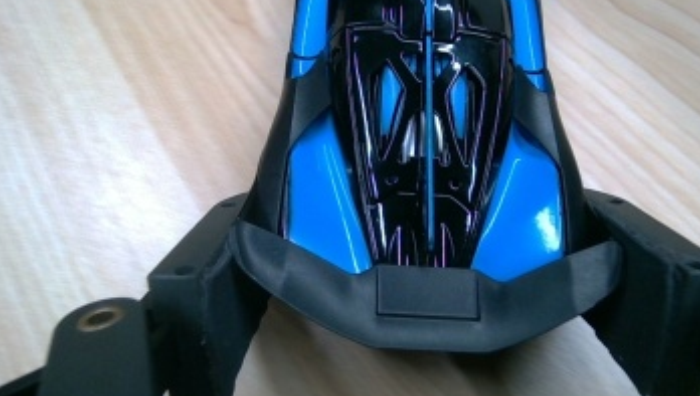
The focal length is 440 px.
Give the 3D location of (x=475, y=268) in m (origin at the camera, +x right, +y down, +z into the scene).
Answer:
(0.021, 0.012, 0.074)

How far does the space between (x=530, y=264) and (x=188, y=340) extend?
0.056 m

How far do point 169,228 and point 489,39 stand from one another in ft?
0.283

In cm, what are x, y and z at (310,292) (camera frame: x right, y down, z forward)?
(-0.6, 1.5, 6.9)

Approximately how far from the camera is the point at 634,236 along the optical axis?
2.74 inches

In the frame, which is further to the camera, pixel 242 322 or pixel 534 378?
pixel 534 378

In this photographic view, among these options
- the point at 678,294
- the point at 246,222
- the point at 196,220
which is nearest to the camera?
the point at 678,294

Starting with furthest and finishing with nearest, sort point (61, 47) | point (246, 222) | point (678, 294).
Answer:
point (61, 47)
point (246, 222)
point (678, 294)

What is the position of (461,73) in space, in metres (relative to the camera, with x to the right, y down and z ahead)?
(0.021, -0.023, 0.080)

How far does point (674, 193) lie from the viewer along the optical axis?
0.374 ft

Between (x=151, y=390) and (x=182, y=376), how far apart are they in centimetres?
1.9

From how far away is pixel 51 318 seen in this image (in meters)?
0.104

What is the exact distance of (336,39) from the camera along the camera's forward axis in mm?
84

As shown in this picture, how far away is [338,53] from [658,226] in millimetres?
65

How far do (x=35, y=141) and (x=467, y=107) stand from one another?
0.374 feet

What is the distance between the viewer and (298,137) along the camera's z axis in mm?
82

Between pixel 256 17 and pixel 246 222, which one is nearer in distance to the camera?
pixel 246 222

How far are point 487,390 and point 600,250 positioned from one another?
0.044m

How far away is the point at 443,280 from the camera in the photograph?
68 millimetres

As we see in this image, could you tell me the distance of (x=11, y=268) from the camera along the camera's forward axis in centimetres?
10.8

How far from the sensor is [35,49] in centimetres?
13.3

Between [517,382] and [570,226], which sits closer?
[570,226]

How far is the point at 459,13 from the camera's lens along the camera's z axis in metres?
0.083
